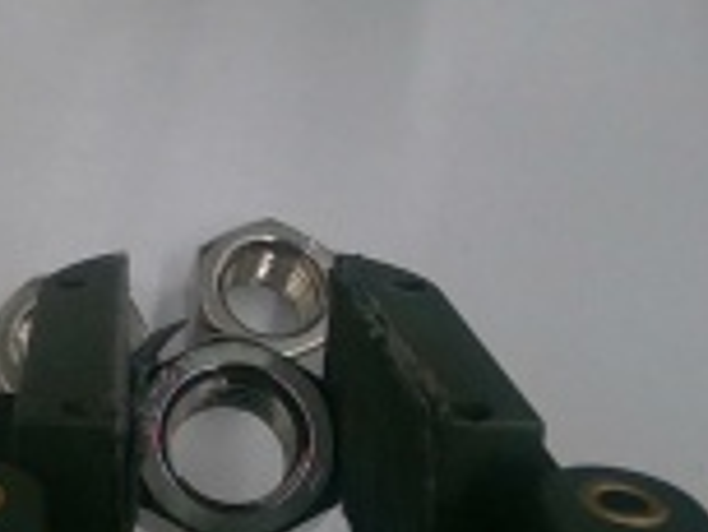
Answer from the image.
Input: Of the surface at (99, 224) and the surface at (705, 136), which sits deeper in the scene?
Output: The surface at (705, 136)
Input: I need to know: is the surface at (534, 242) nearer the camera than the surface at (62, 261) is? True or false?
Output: False
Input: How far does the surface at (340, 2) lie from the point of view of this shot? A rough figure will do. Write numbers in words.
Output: Eighteen centimetres
